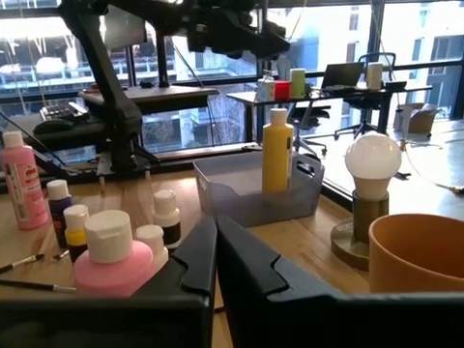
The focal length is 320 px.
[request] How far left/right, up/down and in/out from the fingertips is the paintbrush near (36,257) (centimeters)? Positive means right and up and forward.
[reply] [-23.3, -21.1, 28.2]
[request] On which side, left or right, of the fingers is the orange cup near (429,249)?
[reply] right
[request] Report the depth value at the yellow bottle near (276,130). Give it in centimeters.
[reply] 48.6
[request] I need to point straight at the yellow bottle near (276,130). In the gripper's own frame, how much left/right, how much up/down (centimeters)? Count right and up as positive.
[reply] [12.1, -4.9]
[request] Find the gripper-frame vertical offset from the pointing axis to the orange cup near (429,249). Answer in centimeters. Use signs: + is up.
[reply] -8.7
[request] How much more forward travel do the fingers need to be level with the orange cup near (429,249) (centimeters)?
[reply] 11.6
